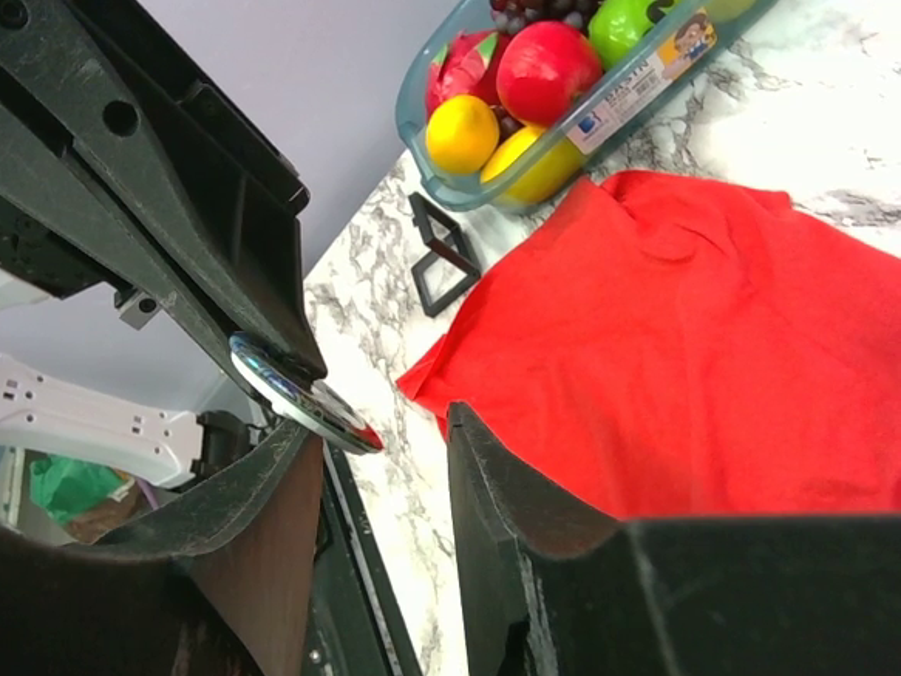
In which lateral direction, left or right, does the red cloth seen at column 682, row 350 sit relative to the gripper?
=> right
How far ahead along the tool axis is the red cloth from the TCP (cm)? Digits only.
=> 17.0
